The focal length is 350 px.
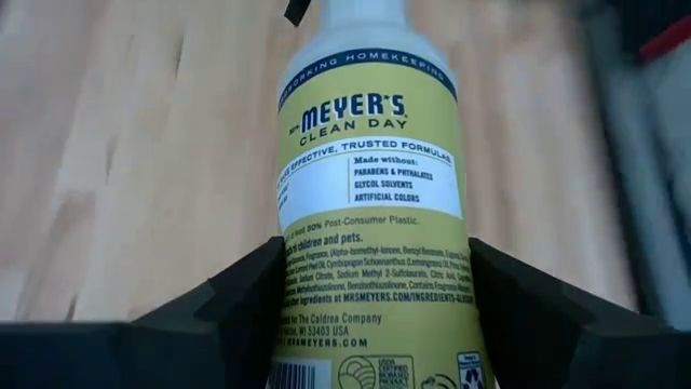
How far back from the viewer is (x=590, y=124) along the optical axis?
1.533 ft

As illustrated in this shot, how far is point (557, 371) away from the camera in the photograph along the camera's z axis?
65mm

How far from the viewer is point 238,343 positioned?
0.067 meters

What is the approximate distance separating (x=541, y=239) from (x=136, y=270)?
0.424 meters

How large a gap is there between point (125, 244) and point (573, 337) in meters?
0.356

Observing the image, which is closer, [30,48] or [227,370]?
[227,370]

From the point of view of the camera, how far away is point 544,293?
7.0 cm

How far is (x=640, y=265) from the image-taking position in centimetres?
41.2

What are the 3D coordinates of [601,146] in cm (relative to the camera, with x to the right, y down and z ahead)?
(33.9, -6.2, 46.0)

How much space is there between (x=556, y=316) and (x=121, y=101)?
0.417 meters

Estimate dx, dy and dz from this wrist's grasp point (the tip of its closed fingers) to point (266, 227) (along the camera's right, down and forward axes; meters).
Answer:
(-0.088, 0.015, 0.240)

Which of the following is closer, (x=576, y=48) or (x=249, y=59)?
(x=249, y=59)

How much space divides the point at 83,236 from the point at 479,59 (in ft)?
1.612

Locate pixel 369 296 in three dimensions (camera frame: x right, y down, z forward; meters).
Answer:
(0.005, 0.022, 0.076)

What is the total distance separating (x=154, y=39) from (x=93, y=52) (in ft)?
0.205

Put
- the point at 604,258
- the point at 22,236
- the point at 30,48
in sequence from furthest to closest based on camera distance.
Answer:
1. the point at 604,258
2. the point at 30,48
3. the point at 22,236

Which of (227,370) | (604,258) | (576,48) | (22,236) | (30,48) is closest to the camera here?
(227,370)

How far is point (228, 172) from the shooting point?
359mm

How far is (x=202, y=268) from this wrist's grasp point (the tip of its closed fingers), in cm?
26.6

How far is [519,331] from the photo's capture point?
0.076 meters

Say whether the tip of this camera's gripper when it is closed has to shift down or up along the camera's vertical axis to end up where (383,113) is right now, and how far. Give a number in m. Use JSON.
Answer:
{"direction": "up", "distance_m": 0.040}

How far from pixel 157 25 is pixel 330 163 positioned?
16.12 inches

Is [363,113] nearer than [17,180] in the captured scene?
Yes

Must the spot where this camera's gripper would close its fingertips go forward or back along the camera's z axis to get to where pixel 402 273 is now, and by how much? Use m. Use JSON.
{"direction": "back", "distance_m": 0.031}

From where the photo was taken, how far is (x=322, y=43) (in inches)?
4.34

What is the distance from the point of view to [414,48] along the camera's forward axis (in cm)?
10.7

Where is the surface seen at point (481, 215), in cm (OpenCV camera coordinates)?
(15.4, 2.5, 39.7)
